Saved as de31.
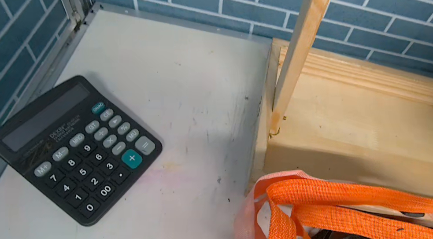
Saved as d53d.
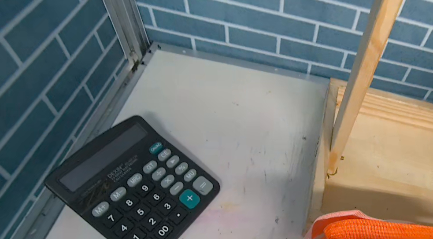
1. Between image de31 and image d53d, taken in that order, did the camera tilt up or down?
up
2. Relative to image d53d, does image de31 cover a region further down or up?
down
